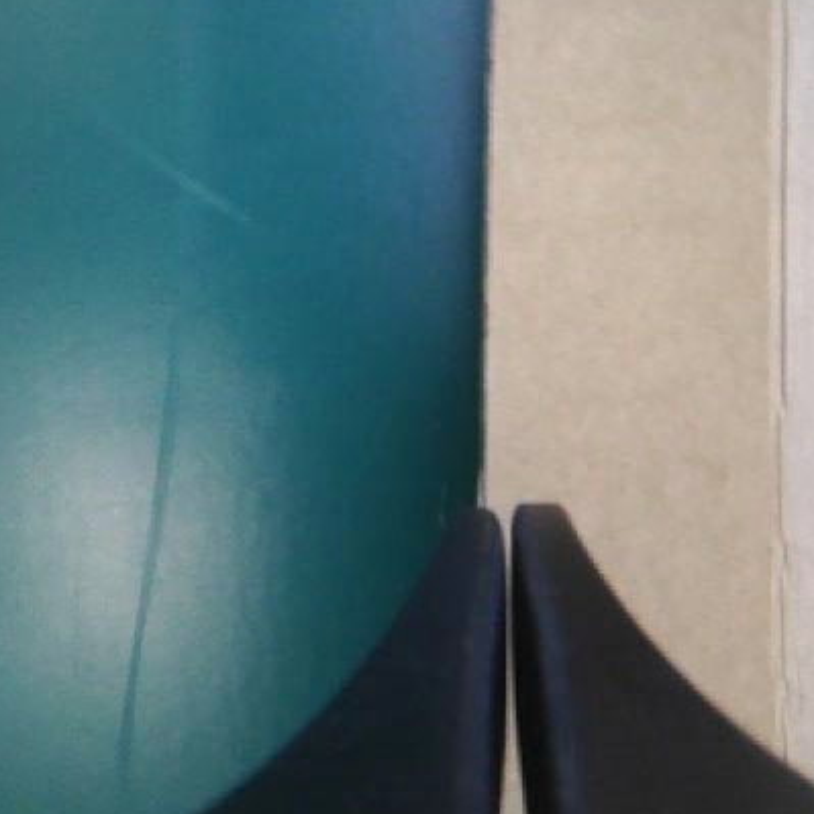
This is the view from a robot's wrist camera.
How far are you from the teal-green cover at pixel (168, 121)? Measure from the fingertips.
182 mm

